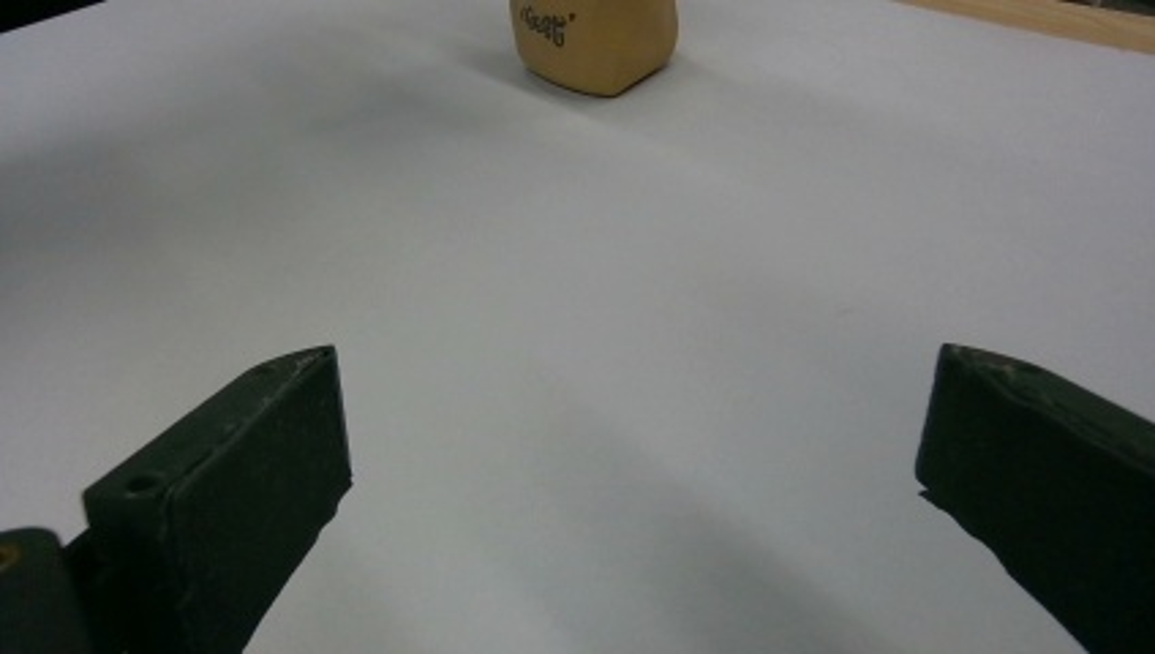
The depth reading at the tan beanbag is 26.8 cm.
